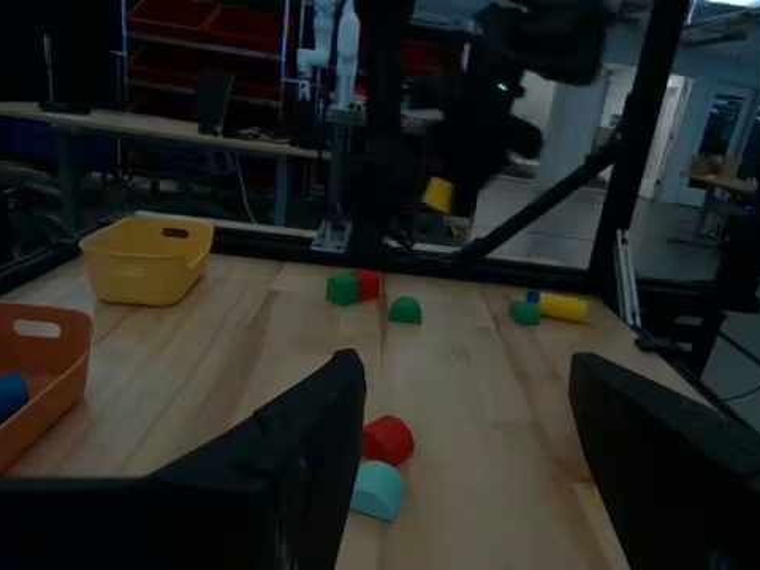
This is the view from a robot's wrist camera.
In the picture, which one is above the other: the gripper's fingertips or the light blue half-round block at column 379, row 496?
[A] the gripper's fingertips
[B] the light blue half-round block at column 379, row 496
A
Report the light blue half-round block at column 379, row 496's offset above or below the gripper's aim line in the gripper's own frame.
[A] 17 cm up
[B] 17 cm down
B
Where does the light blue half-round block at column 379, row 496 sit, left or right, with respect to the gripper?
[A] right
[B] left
B
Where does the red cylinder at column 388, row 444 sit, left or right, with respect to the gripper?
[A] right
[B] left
B
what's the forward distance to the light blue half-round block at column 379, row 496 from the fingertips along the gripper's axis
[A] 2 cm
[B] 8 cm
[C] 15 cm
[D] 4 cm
C
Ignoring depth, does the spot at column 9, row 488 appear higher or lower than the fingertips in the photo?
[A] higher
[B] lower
B
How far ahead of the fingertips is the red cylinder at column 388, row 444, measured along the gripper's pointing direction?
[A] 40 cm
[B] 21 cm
B
